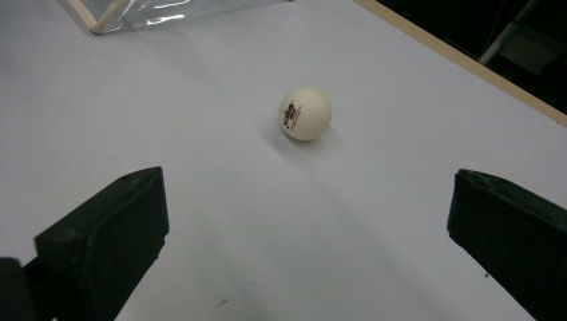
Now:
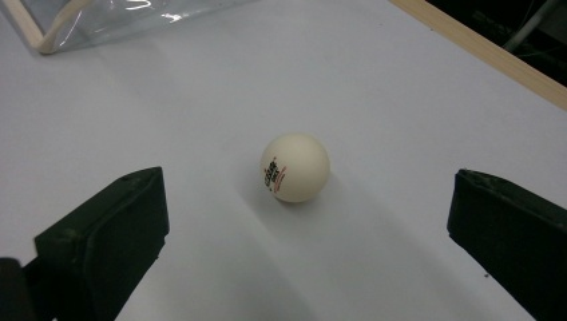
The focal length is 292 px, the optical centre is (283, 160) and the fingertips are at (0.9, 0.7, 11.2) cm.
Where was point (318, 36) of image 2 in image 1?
[314, 34]
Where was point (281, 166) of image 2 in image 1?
[298, 105]
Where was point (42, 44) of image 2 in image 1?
[96, 25]
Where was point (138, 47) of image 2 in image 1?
[172, 34]
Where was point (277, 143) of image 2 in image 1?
[293, 92]
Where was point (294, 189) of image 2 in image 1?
[306, 127]
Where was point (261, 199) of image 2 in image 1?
[276, 139]
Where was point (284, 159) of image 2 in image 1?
[300, 101]
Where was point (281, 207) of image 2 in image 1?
[293, 146]
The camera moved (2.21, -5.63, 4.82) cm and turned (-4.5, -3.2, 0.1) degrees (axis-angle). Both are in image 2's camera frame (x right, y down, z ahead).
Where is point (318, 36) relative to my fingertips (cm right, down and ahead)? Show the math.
In image 1: (314, 34)
Lens distortion: small
Corrected for the turn = (314, 34) rotated by (4.5, 3.2, -0.1) degrees = (332, 5)
Disparity in y = 5 - 36 = -31 px
Pixels from centre = 5 - 160 = -155 px
Depth = (focal length * move down - pixels from centre * move ahead) / disparity = (292 * (-5.63) - (-155) * 4.82) / (-31) = (-1643.96 - (-747.1)) / (-31) = -896.86 / (-31) = 28.9 cm
Right of the camera: about 3.6 cm
Down from the camera: about -12.2 cm
From the fingertips = (right, down, depth) - fingertips = (3.6, -12.2, 28.9) - (0.9, 0.7, 11.2) = (2.7, -12.9, 17.7) cm
Is that point where the fingertips would close? no
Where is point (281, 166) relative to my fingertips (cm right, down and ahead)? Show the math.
In image 1: (298, 105)
Lens distortion: small
Corrected for the turn = (298, 105) rotated by (4.5, 3.2, -0.1) degrees = (315, 80)
Disparity in y = 80 - 166 = -86 px
Pixels from centre = 80 - 160 = -80 px
Depth = (focal length * move down - pixels from centre * move ahead) / disparity = (292 * (-5.63) - (-80) * 4.82) / (-86) = (-1643.96 - (-385.6)) / (-86) = -1258.36 / (-86) = 14.6 cm
Right of the camera = (x - centre x) * depth / focal length = (281 - 283) * 14.6 / 292 = -0.1 cm
Down from the camera = (y - centre y) * depth / focal length = (166 - 160) * 14.6 / 292 = 0.3 cm
From the fingertips = (right, down, depth) - fingertips = (-0.1, 0.3, 14.6) - (0.9, 0.7, 11.2) = (-1.0, -0.4, 3.4) cm
Is that point where the fingertips would close? no
